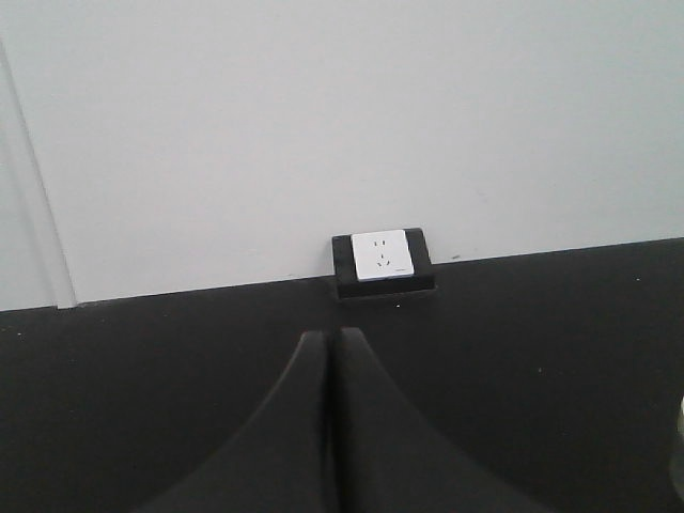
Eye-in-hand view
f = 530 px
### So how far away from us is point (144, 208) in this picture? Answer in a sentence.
The range from the camera to point (144, 208) is 0.79 metres.

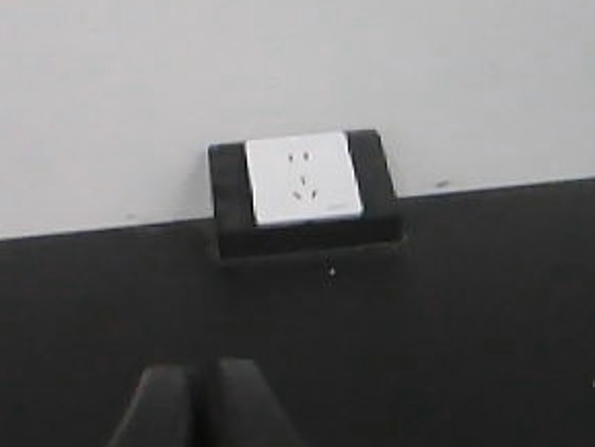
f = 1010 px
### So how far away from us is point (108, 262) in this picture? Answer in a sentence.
The range from the camera to point (108, 262) is 0.80 metres.

